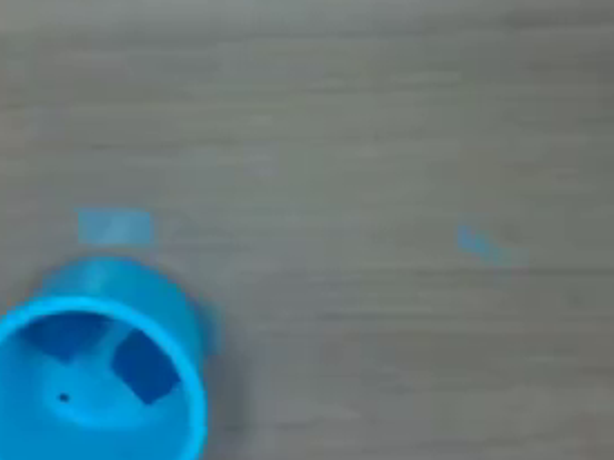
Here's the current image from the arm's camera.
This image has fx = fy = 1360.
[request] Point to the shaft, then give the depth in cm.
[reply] I can't tell, because I don't see any shaft.
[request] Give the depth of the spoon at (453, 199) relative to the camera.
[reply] There isn't a spoon in this view.
[request] What's the depth to the spot at (135, 10)?
[reply] I'd say 57.0 centimetres.
[request] Point to the blue bin, then give the depth in cm.
[reply] (83, 387), 61.9 centimetres
[request] From the camera, how far is the spot at (447, 215)?
[reply] About 59.6 centimetres.
